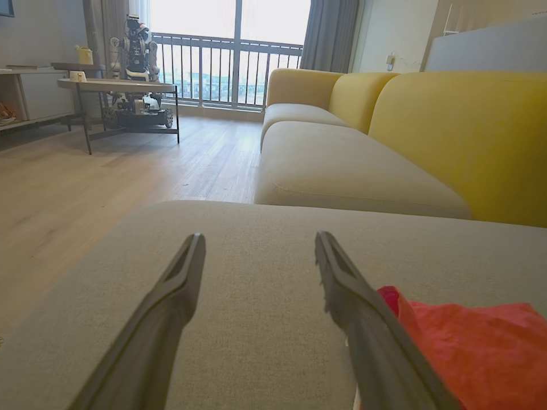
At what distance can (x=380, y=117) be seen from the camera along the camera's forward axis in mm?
1525

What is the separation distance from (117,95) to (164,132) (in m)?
0.759

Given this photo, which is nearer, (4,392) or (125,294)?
(4,392)

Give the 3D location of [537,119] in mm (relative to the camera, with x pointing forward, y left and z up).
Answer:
(639, -603, 195)

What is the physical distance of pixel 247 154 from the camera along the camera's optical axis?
2.182m

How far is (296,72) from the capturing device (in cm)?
271.8

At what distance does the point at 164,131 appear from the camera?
91.86 inches

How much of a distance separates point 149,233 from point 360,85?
6.073ft

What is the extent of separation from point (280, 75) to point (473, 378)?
2933 millimetres

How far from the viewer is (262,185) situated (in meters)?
0.793

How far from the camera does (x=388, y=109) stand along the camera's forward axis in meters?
1.437

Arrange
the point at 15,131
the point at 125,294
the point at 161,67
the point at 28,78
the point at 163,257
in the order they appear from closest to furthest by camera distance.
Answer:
the point at 125,294, the point at 163,257, the point at 28,78, the point at 15,131, the point at 161,67

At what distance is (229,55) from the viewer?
3620 millimetres

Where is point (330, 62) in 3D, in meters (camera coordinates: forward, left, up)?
(3.521, -0.724, 1.814)

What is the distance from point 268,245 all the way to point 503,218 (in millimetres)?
668

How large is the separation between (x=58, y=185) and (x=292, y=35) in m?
3.295

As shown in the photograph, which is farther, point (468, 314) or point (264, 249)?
point (264, 249)

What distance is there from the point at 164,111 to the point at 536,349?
294.5cm

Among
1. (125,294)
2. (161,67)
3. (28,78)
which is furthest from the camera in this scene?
(161,67)

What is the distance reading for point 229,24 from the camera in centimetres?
347.7

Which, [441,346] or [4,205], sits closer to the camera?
[441,346]

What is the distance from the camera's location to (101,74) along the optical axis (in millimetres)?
2544

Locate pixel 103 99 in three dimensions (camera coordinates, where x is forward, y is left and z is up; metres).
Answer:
(2.342, 1.508, 0.934)
